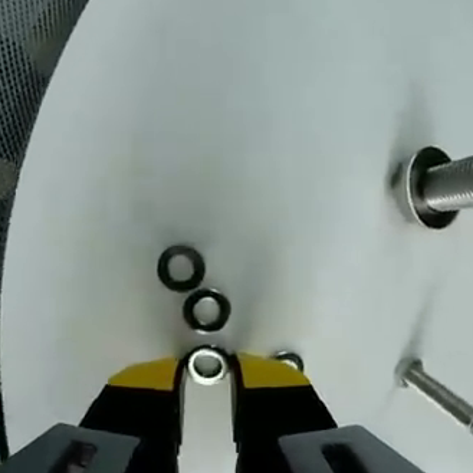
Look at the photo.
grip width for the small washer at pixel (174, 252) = 0.019 metres.
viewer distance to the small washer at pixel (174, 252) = 0.122 metres.
